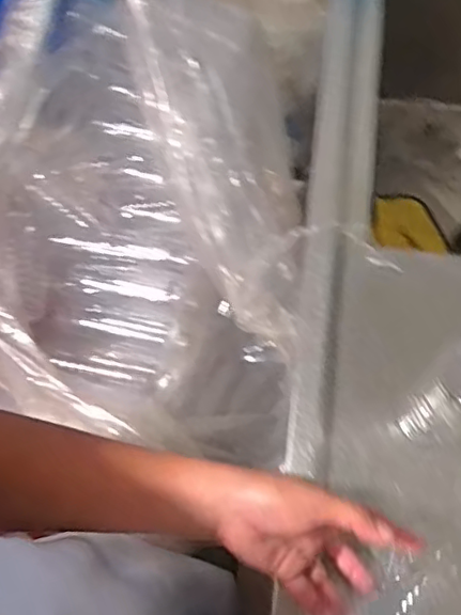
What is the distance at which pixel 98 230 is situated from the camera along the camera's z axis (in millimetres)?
825

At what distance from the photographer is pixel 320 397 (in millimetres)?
590

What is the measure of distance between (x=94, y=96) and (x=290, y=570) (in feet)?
2.197

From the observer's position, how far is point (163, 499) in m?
0.424

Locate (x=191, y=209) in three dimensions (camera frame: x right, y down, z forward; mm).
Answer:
(-47, -120, 804)

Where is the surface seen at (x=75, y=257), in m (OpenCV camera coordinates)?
(-0.197, -0.062, 0.832)

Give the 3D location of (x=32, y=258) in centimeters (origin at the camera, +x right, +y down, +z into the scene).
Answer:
(-25.0, -6.0, 83.1)

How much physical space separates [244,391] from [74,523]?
15.13 inches

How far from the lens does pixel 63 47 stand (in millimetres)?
844

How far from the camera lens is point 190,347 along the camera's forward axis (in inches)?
33.41

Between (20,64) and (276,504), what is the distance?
0.585m

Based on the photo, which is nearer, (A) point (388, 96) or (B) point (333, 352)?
(B) point (333, 352)

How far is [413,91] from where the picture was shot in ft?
3.701

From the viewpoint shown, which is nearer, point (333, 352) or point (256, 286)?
point (333, 352)

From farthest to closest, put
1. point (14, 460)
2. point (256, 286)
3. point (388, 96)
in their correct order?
point (388, 96)
point (256, 286)
point (14, 460)

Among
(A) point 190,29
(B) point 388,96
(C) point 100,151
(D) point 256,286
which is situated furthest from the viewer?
(B) point 388,96

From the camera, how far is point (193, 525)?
0.430 metres

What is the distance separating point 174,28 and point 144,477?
1.913 feet

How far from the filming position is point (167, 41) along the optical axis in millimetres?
791

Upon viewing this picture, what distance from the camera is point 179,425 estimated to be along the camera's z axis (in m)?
0.726

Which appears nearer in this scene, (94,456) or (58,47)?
(94,456)

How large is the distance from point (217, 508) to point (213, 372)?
1.343ft

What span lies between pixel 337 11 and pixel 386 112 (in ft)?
1.197
